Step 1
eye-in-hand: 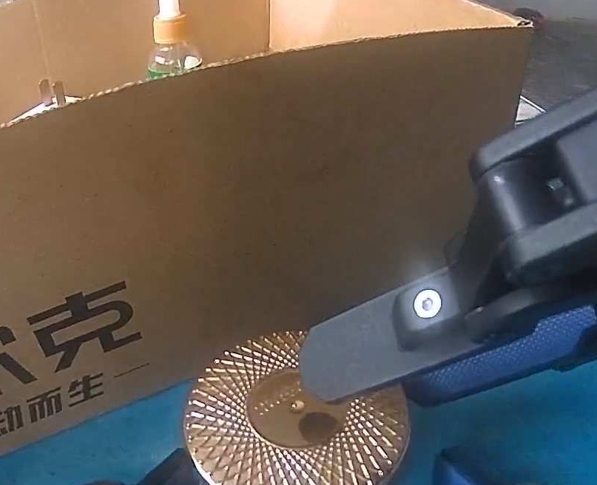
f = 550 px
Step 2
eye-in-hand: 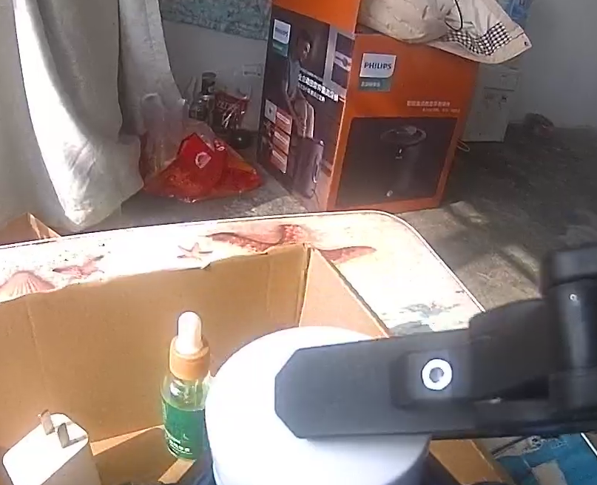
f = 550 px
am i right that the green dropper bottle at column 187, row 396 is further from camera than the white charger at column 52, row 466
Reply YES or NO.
YES
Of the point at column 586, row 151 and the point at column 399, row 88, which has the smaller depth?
the point at column 399, row 88
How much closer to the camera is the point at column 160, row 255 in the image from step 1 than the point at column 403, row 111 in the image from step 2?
126.1 cm
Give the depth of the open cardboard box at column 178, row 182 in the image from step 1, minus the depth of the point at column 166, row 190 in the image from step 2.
-131.8 cm
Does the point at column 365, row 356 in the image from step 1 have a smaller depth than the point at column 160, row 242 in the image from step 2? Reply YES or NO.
YES
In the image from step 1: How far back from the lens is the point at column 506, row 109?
21.4 cm
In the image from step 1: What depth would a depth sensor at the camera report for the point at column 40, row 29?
30.1 cm
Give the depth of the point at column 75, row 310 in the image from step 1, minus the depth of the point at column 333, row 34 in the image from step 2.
-116.5 cm
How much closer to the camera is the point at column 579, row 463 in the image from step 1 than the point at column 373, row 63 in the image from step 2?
113.5 cm
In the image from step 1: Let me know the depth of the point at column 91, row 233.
15.4 cm
